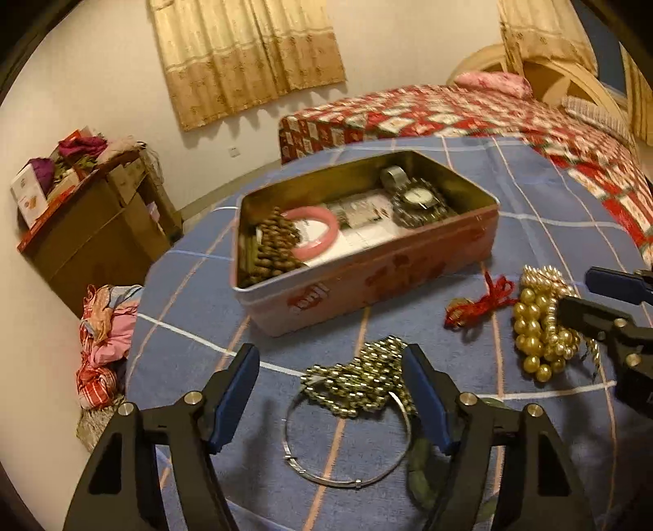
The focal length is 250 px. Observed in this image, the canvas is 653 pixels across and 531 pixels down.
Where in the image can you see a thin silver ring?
[347,441]

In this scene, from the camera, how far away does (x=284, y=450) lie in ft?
0.37

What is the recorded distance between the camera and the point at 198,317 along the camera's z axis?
0.19 metres

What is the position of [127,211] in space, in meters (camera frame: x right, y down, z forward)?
(-0.851, -0.297, 0.776)

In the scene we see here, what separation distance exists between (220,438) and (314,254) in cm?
17.5

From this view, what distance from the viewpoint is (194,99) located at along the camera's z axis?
1.35 m

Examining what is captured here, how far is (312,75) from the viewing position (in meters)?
1.66

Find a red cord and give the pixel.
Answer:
[482, 304]

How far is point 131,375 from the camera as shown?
157 mm

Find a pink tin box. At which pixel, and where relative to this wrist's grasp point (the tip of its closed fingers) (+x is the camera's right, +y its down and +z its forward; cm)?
(412, 282), offset (5.9, -3.4, 4.1)

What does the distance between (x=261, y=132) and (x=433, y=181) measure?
7.063 feet

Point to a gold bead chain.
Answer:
(359, 378)

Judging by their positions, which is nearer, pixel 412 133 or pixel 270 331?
pixel 270 331

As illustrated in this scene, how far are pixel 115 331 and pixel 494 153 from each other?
124.8 centimetres

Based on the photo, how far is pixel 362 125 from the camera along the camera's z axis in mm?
654

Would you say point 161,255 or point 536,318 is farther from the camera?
point 161,255

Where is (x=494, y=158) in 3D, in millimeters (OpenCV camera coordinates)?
(249, -185, 285)

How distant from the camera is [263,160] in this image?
80.75 inches

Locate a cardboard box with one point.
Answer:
[98, 229]

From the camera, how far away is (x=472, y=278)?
17.0 centimetres

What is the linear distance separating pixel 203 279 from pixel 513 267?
28.2 cm

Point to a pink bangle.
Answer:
(322, 240)
